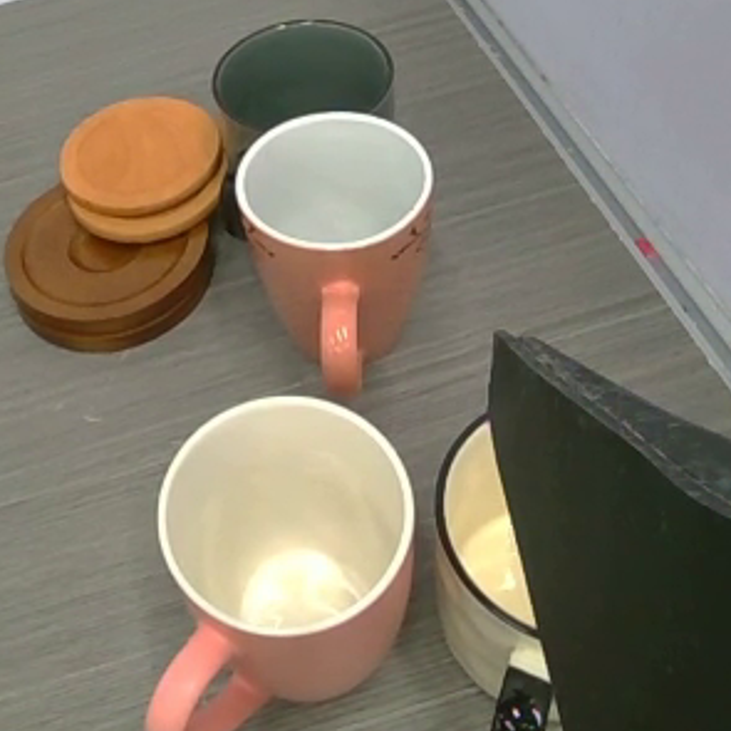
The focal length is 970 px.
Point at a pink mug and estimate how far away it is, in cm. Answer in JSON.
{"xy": [286, 511], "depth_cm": 36.2}
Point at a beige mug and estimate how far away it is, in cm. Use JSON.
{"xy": [484, 598], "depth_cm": 30.7}
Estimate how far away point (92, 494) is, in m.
0.435
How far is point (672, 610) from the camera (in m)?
0.088
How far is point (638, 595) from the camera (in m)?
0.095
